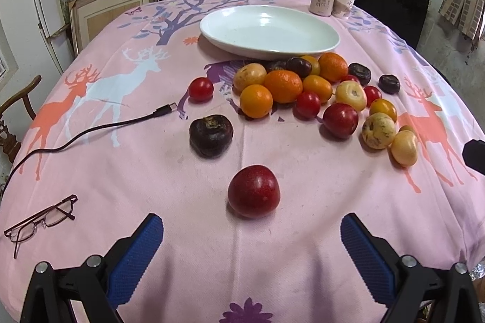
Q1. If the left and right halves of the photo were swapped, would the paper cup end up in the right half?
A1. no

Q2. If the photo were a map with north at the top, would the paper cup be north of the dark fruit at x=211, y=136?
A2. yes

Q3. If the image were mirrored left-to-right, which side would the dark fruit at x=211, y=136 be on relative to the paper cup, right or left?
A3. right

